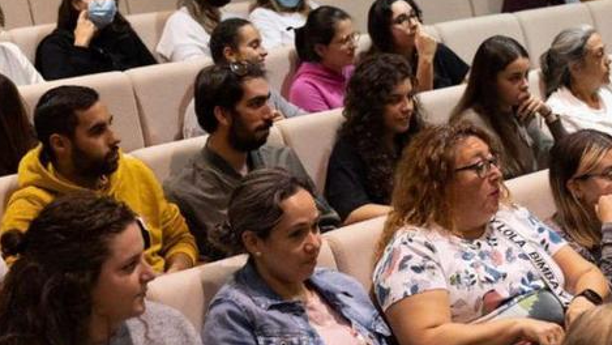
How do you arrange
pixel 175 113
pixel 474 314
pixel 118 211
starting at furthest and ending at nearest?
pixel 175 113 → pixel 474 314 → pixel 118 211

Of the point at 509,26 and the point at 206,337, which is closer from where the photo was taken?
the point at 206,337

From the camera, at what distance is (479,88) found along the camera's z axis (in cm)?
367

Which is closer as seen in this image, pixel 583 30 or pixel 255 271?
pixel 255 271

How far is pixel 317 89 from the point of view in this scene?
13.3 feet

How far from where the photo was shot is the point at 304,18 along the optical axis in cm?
474

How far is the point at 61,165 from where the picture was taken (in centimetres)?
288

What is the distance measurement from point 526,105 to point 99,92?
3.47ft

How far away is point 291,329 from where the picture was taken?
92.1 inches

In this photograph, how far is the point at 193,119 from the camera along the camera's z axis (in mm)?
3671

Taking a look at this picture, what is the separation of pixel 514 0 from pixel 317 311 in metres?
3.33

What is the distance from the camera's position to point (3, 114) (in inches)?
124

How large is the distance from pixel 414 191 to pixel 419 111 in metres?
0.84

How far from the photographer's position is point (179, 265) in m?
2.88

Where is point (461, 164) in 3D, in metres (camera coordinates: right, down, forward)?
(0.28, -0.02, 2.66)

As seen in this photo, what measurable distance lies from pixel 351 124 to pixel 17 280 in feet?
4.97

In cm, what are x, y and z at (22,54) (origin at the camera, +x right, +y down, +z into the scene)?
(-80, -33, 413)

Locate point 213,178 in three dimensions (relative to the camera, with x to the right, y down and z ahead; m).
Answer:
(-0.20, 0.01, 3.12)

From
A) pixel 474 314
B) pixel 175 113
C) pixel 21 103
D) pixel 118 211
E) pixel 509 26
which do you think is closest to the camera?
pixel 118 211

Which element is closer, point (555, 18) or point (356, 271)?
point (356, 271)

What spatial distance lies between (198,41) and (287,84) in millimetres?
398

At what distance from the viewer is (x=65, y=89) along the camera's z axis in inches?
115

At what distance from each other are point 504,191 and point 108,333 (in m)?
1.06
